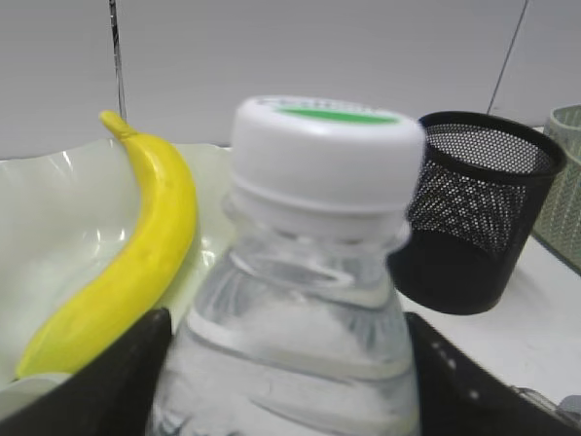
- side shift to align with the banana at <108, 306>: Left: 0.08 m
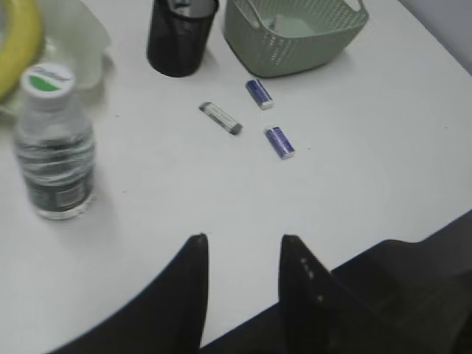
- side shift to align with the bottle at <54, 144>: Left: 0.13 m
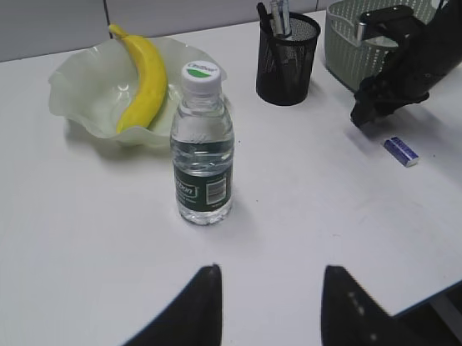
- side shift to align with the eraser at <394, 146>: Right: 0.16 m
